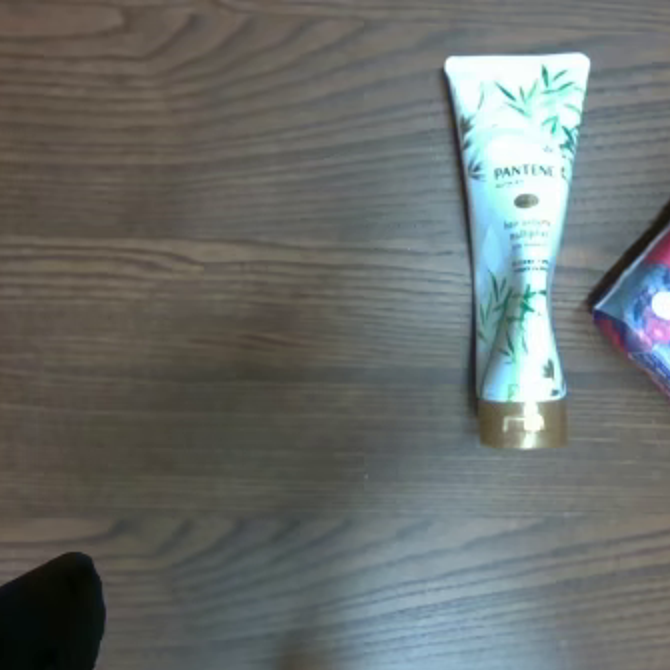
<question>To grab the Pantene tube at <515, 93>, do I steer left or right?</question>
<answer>Right</answer>
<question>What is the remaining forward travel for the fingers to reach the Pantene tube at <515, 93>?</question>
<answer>30.2 cm</answer>
